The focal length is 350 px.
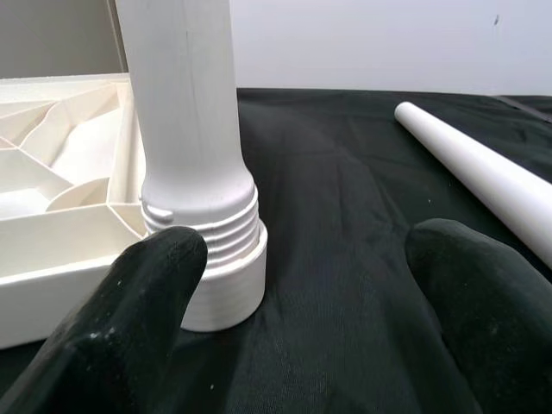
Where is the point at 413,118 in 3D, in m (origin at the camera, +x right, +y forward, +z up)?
(0.127, 0.322, 0.079)

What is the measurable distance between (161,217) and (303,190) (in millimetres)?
145

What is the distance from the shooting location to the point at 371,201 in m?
0.233

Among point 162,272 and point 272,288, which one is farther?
point 272,288

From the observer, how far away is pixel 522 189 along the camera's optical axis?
0.602 feet

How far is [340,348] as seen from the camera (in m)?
0.129

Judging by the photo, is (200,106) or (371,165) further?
(371,165)

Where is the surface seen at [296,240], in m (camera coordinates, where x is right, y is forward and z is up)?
(0.011, 0.193, -0.020)

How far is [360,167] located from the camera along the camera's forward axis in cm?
28.0

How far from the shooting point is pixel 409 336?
133mm

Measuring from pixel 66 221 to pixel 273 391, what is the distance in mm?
103

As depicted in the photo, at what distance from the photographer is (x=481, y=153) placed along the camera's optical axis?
0.739 feet

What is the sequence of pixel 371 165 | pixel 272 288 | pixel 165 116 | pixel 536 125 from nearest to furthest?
pixel 165 116 < pixel 272 288 < pixel 371 165 < pixel 536 125

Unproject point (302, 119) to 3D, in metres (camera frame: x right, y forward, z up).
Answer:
(0.029, 0.394, 0.095)

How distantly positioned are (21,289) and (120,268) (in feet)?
0.224

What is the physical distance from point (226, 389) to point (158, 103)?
9.5cm

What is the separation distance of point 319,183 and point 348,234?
0.223 ft

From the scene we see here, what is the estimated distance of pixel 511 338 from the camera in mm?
61

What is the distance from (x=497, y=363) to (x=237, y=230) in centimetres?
8.2

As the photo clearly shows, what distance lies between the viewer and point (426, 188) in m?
0.249

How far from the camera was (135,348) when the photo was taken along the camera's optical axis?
0.061 meters

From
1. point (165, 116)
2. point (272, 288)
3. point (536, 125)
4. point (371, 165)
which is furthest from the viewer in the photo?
point (536, 125)
